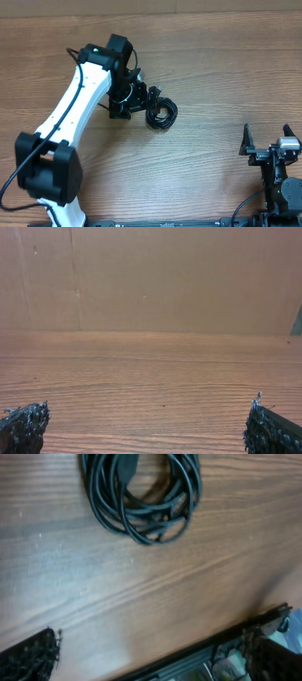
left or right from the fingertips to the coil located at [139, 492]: left
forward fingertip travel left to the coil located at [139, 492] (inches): 5.5
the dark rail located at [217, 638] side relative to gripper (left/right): right
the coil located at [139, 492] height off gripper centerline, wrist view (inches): up: 2.0
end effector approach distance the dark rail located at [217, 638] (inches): 9.9
